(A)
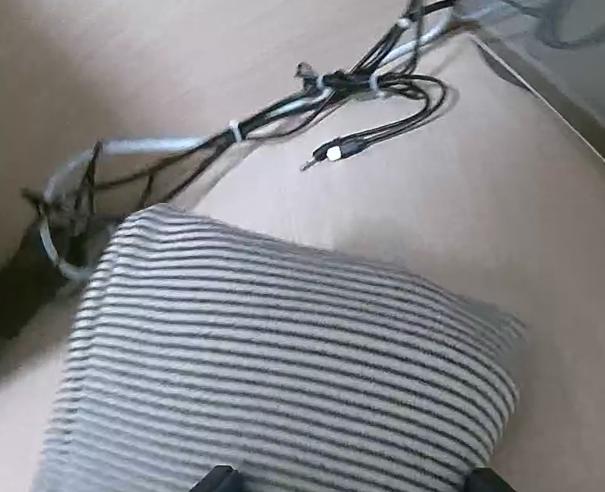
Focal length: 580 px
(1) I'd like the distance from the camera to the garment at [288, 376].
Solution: 148 mm
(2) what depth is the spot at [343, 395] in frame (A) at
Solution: 137 mm
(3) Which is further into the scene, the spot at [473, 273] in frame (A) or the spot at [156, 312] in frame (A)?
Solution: The spot at [473, 273] in frame (A)
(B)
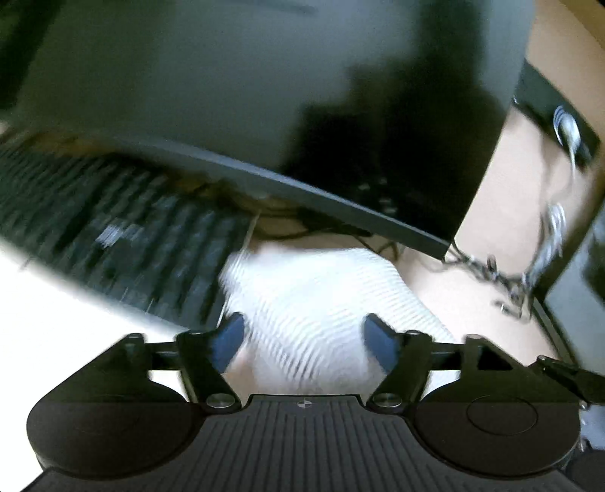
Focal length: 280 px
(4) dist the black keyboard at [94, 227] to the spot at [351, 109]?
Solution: 221 mm
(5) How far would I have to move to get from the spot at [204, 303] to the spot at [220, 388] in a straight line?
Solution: 126 mm
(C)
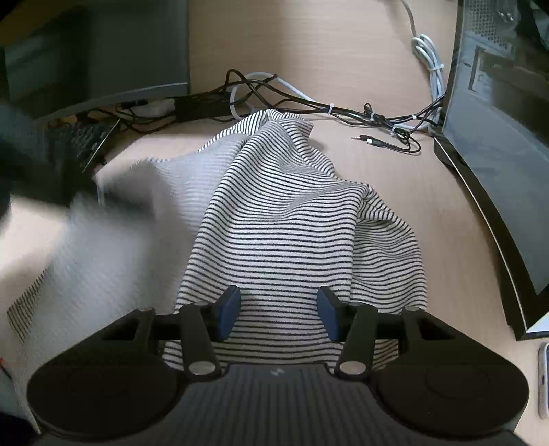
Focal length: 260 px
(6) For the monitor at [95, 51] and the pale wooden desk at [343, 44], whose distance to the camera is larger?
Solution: The pale wooden desk
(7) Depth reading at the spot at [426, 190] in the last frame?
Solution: 269 mm
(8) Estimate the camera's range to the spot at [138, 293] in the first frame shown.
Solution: 187 mm
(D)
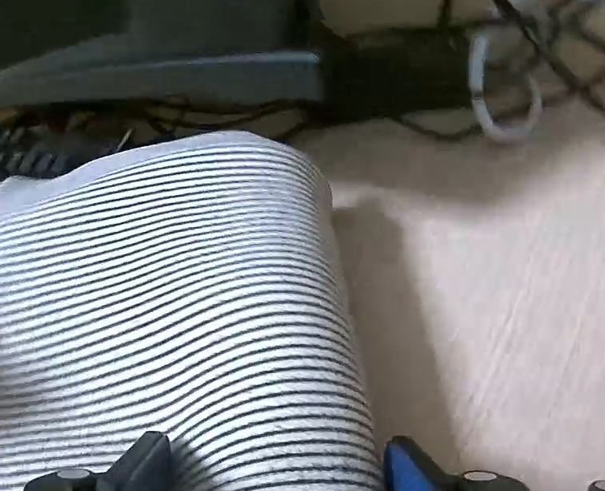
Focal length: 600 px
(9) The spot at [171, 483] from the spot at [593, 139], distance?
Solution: 279 mm
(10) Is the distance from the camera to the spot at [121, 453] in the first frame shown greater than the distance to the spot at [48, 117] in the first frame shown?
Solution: No
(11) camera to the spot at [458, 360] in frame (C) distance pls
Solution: 51 mm
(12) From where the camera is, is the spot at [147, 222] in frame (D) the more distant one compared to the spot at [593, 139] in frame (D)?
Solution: No
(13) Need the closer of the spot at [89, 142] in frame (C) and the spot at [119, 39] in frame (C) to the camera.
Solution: The spot at [119, 39] in frame (C)
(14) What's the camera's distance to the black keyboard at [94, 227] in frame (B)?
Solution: 186 mm
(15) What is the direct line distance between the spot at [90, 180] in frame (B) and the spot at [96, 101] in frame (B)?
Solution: 76 mm
